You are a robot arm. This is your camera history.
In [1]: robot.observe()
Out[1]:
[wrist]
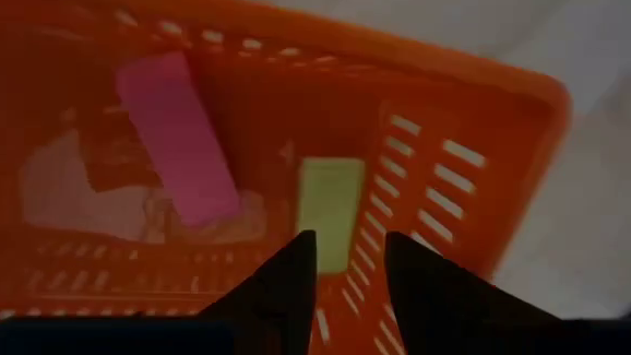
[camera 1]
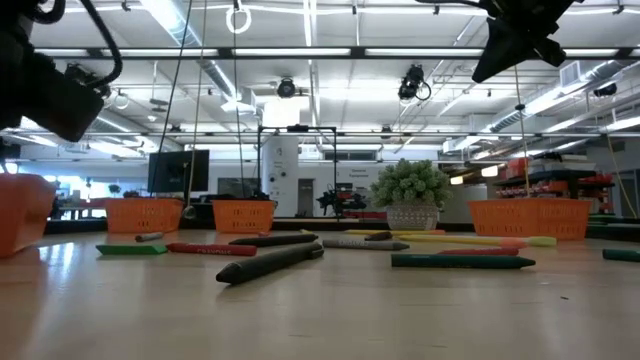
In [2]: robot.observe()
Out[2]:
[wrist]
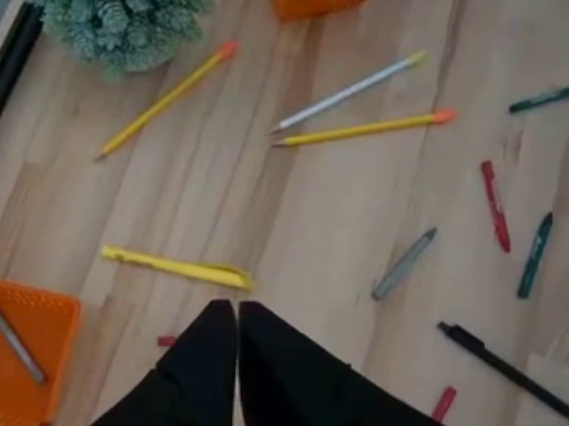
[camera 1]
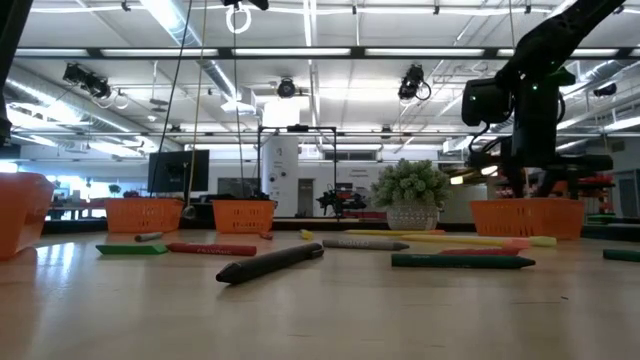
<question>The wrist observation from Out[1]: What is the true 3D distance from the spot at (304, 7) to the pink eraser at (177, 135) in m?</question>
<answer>I get 0.055 meters.</answer>
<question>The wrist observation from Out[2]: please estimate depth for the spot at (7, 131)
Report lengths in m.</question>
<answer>That's 0.468 meters.</answer>
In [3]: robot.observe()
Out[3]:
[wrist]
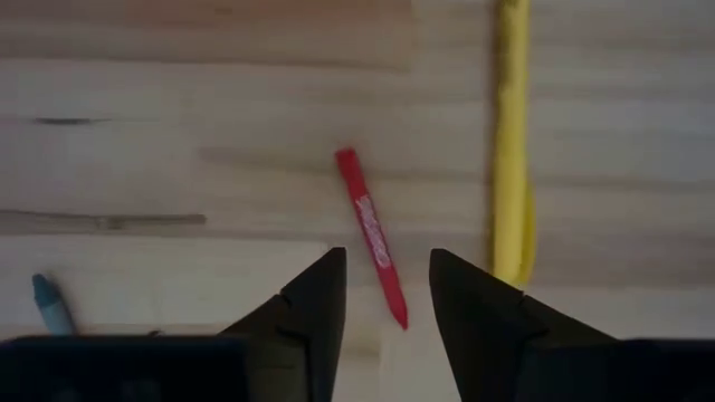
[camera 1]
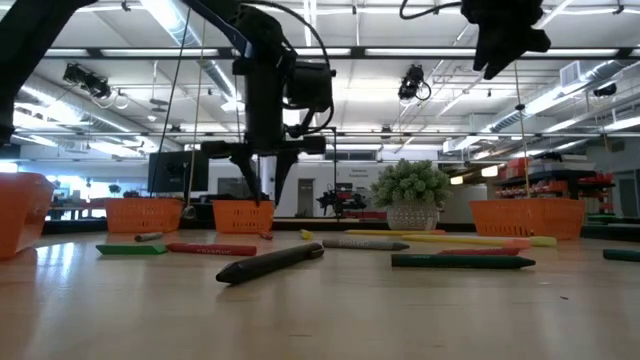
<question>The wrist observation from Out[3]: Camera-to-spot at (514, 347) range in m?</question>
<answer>0.060 meters, roughly.</answer>
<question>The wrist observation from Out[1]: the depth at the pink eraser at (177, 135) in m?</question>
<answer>0.110 meters or so.</answer>
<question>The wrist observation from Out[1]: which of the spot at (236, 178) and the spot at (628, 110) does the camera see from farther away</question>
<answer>The spot at (628, 110) is further away.</answer>
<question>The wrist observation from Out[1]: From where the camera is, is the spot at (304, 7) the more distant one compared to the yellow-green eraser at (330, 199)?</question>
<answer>no</answer>
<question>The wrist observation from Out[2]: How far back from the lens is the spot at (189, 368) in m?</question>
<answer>About 0.073 meters.</answer>
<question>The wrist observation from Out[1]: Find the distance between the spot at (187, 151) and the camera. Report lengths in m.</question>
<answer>Estimated at 0.112 meters.</answer>
